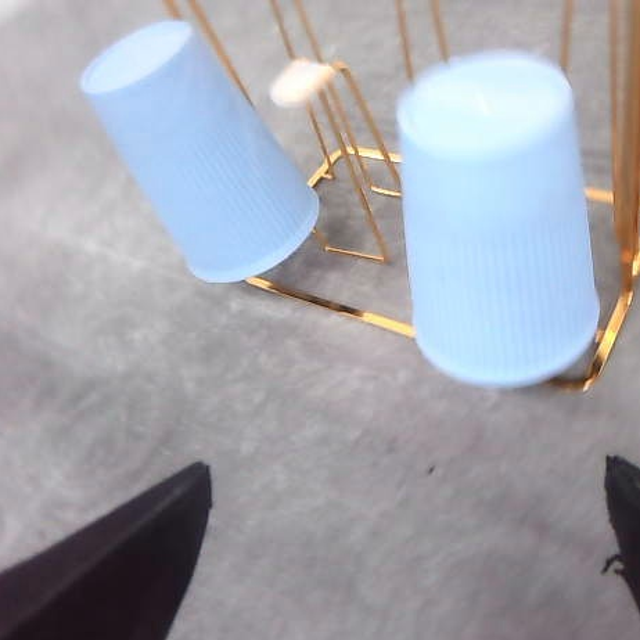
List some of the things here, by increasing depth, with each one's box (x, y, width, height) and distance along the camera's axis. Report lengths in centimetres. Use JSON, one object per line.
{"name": "light blue cup", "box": [398, 51, 202, 335], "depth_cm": 21.5}
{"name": "light blue cup", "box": [80, 21, 239, 262], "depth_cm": 30.3}

